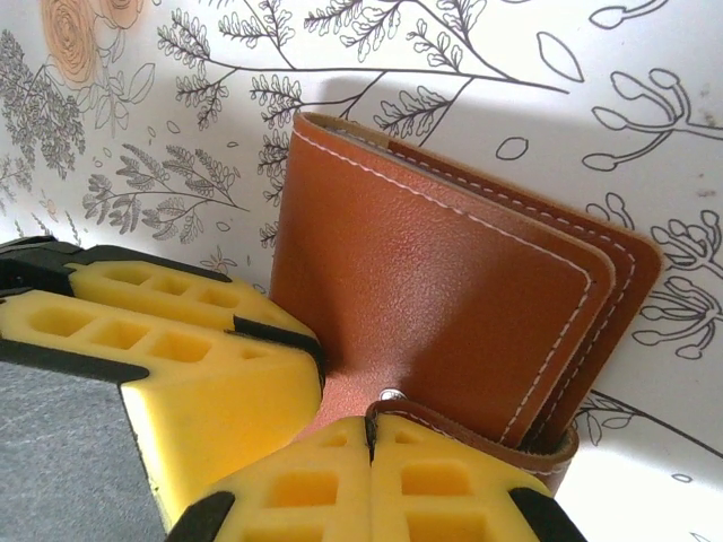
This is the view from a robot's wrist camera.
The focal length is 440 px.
Question: How far away from the viewer does the point at (377, 460) sit? Tell me briefly.
Answer: Depth: 2.8 inches.

Question: i need the depth for the point at (240, 116)
Tell me briefly.
Answer: About 4.9 inches from the camera.

Question: What depth does the camera see the point at (412, 197) at? Tell me briefly.
Answer: About 3.2 inches.

Question: Check: the point at (547, 457) nearer than 8.1 inches to camera? Yes or no?
Answer: yes

Question: In this image, is the point at (471, 213) over 1 inch away from the camera? Yes or no?
Answer: yes

